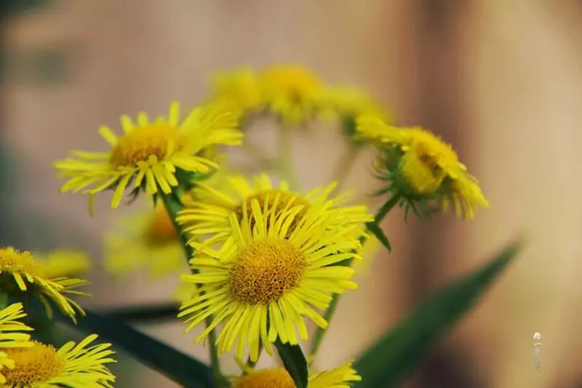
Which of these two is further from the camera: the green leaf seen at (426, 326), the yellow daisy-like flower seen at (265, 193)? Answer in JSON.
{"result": "green leaf"}
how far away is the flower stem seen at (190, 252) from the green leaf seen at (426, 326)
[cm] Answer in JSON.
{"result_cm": 6.0}
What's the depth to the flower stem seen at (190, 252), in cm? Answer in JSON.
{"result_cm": 18.0}
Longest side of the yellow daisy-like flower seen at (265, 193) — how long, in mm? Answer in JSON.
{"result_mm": 33}
